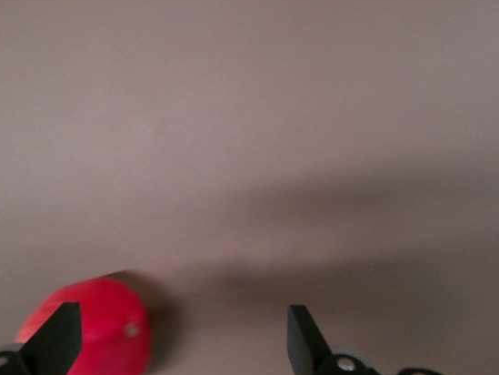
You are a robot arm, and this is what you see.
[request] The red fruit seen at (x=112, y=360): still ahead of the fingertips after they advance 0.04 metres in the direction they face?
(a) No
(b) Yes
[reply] a
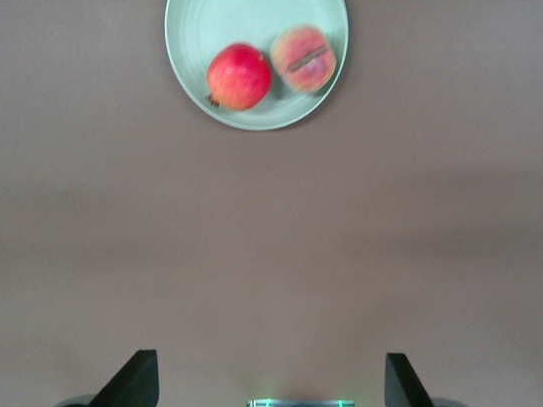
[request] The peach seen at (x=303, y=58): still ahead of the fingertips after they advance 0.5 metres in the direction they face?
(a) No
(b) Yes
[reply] a
